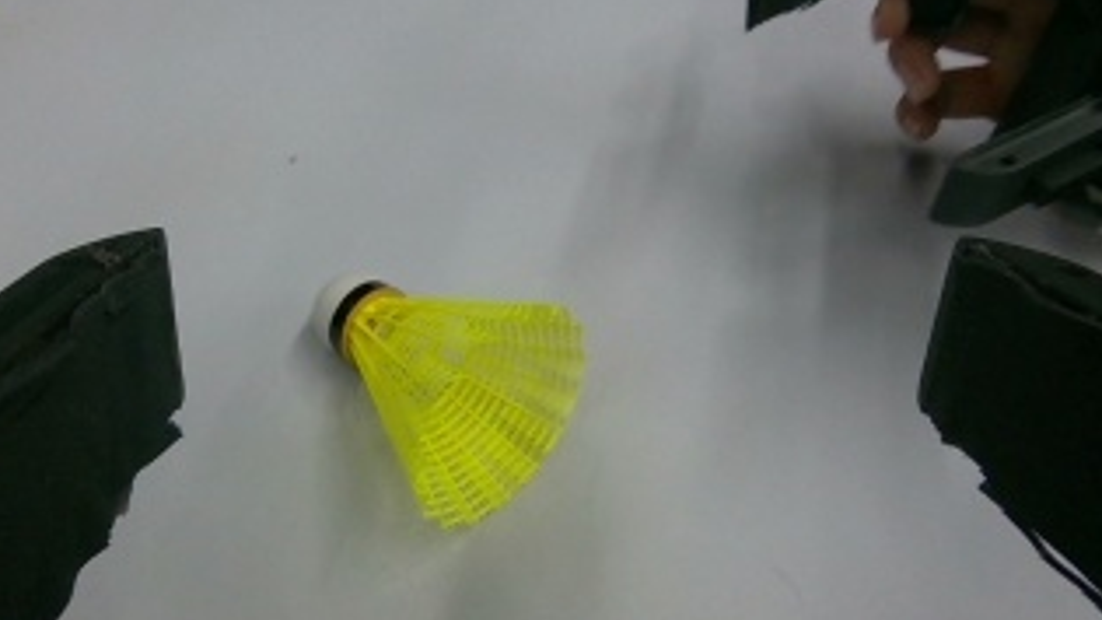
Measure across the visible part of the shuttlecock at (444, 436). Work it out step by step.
Real size ≈ 6.0 cm
Endpoints: (436, 519), (458, 299)
Size in the image = √((458 - 436)² + (519 - 299)²) = 221 px
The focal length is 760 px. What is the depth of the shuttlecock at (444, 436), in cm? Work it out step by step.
Depth = focal length · real size / size in the image = 760 · 6.0 / 221 = 20.6 cm
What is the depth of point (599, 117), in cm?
32.4
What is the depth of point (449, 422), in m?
0.225
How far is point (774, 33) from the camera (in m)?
0.369
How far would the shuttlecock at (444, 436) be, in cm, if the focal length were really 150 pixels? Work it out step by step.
Depth = focal length · real size / size in the image = 150 · 6.0 / 221 = 4.1 cm
